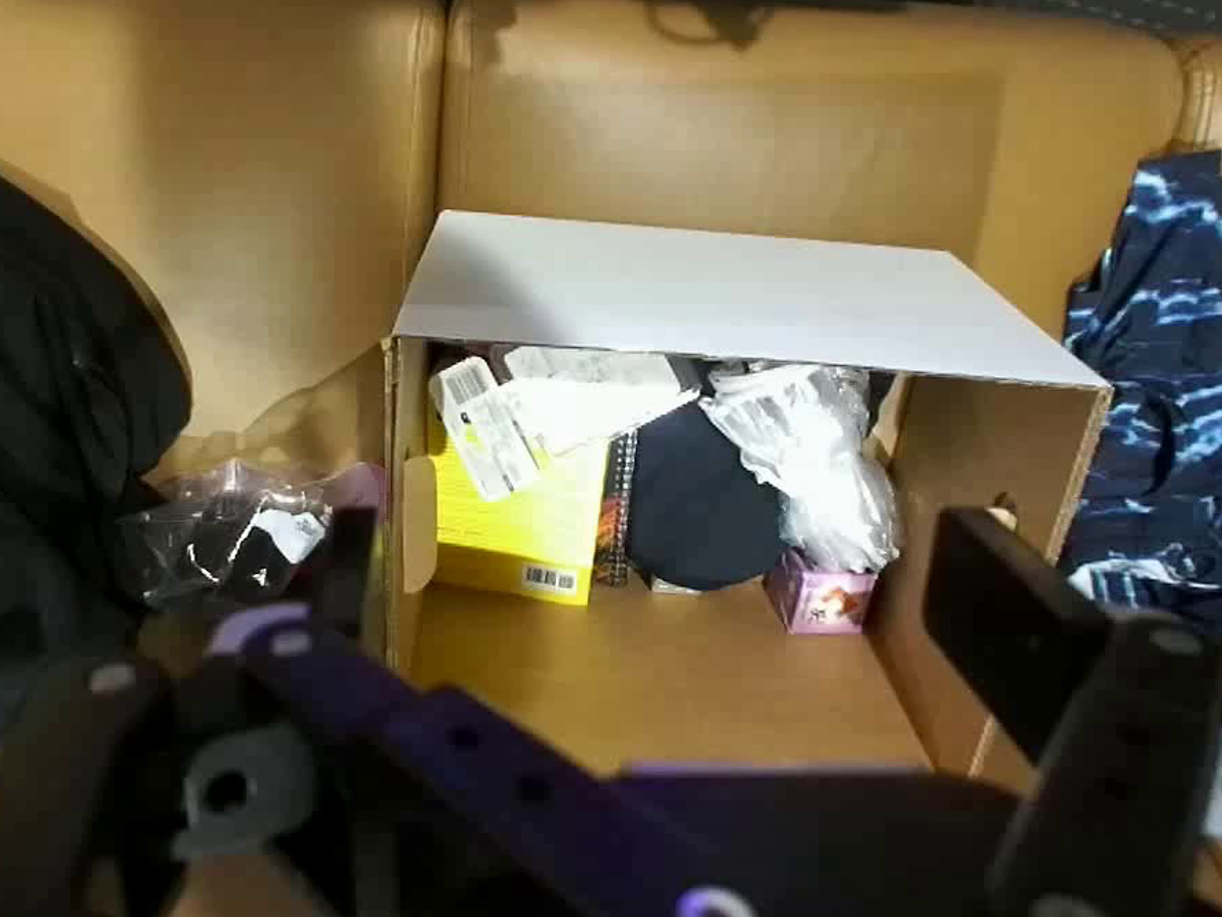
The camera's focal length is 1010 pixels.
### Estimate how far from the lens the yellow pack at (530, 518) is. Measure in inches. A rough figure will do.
32

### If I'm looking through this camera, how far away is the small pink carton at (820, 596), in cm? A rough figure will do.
81

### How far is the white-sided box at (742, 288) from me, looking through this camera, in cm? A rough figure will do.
65

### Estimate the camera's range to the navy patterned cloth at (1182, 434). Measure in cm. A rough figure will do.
81

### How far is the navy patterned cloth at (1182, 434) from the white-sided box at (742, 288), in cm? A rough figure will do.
43

